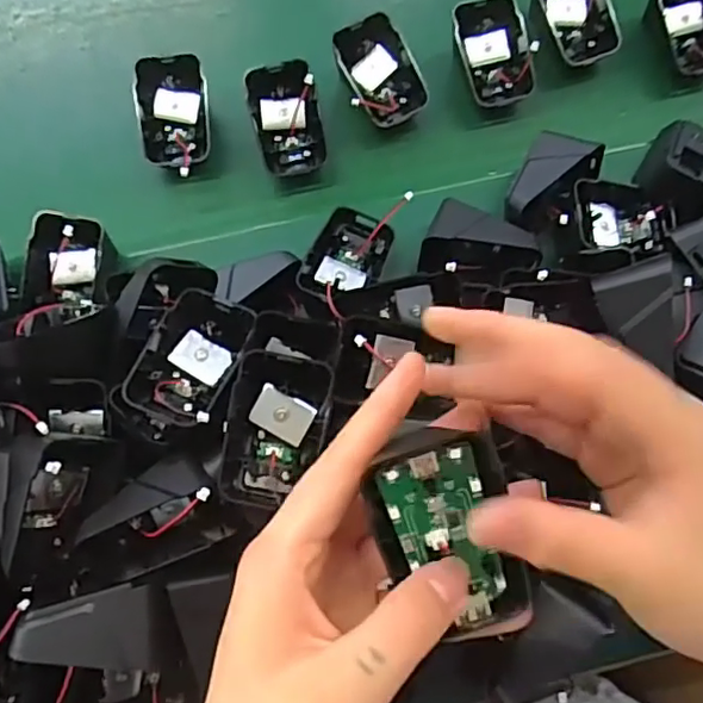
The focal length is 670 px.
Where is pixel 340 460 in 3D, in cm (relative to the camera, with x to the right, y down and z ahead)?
(-0.4, 3.6, 22.3)

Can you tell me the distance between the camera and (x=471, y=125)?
1.507ft

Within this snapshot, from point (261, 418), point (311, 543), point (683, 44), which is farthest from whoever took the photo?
point (683, 44)

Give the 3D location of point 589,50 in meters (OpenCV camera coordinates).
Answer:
(0.165, -0.208, 0.456)

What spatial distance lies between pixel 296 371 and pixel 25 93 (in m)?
0.322

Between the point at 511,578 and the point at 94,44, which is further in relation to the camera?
the point at 94,44

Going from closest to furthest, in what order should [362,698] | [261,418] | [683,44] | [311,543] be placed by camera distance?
[362,698] → [311,543] → [261,418] → [683,44]

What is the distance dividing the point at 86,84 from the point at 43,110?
3.5cm

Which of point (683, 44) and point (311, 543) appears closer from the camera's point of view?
point (311, 543)

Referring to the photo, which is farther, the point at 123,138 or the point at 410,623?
the point at 123,138

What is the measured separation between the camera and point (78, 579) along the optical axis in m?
0.320

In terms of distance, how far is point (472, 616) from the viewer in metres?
0.226

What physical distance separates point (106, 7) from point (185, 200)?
16.9cm

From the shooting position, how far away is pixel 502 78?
1.446ft

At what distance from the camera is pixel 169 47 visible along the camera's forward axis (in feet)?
1.549

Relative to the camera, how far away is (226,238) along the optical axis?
437 millimetres

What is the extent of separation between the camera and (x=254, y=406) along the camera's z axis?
31.5cm

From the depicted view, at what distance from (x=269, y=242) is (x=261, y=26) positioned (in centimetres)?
16.5

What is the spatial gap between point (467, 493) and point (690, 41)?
39.2 centimetres

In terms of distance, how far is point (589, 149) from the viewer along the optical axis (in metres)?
0.389

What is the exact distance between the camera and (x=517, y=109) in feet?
1.500

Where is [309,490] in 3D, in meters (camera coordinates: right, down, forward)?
(-0.014, 0.046, 0.220)

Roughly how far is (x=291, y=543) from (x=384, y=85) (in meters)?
0.333
